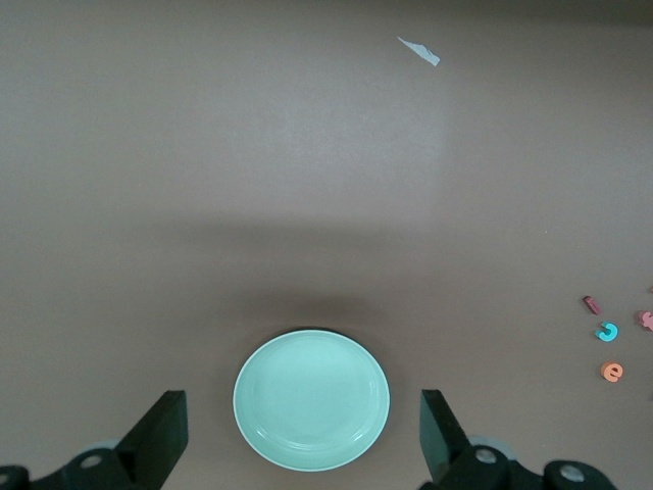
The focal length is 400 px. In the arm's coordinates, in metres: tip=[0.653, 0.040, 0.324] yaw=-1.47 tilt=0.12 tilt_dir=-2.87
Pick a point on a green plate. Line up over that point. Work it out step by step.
Green plate: pixel (311, 399)
Spot straight below the gripper: (315, 244)
Offset right in the picture ~ -0.011 m
Offset up in the picture ~ -0.207 m
Picture right, in the arm's axes = (cos(yaw), sin(yaw)) = (cos(-1.47), sin(-1.47)) = (0.101, -0.995)
Picture up, in the arm's axes = (-sin(yaw), cos(yaw)) = (0.995, 0.101)
Move = offset right * picture right + offset up * picture up = -0.011 * (0.101, -0.995) + (-0.207) * (0.995, 0.101) = (-0.207, -0.010) m
New position = tip + move = (0.653, 0.040) + (-0.207, -0.010) = (0.446, 0.030) m
Length of the move = sqrt((-0.207)**2 + (-0.010)**2) = 0.207 m
Already lined up (within 0.02 m)? 0.207 >= 0.02, so no
